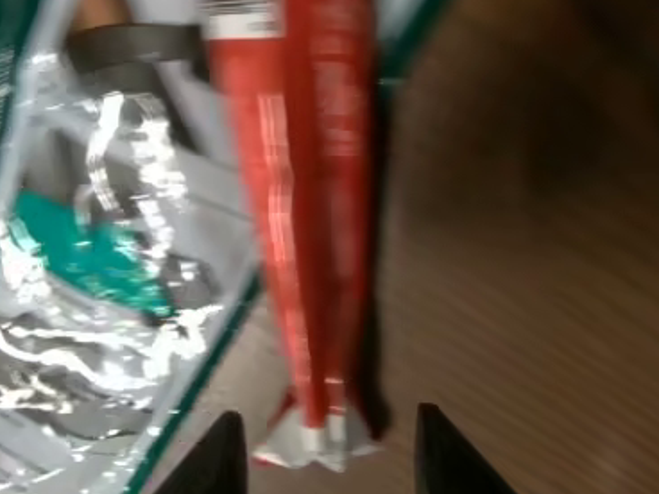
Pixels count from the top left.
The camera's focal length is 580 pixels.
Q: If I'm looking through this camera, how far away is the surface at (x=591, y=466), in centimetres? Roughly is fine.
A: 15 centimetres.
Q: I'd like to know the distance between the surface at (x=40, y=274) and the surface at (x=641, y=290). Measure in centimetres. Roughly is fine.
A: 14 centimetres.
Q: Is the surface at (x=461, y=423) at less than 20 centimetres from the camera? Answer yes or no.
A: Yes.
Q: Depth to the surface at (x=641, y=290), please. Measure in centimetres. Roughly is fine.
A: 13 centimetres.
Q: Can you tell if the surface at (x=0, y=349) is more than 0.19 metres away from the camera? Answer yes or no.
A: No.
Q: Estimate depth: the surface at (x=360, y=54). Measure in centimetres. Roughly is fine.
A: 10 centimetres.
